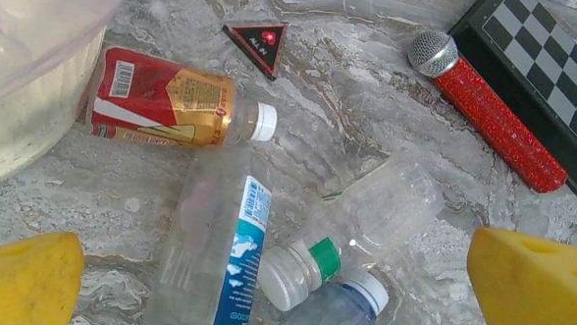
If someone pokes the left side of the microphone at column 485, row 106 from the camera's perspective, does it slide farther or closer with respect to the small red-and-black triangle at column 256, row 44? farther
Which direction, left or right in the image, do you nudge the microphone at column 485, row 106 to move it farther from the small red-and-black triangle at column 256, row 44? right
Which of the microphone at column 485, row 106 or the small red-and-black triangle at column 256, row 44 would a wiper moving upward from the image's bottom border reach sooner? the microphone
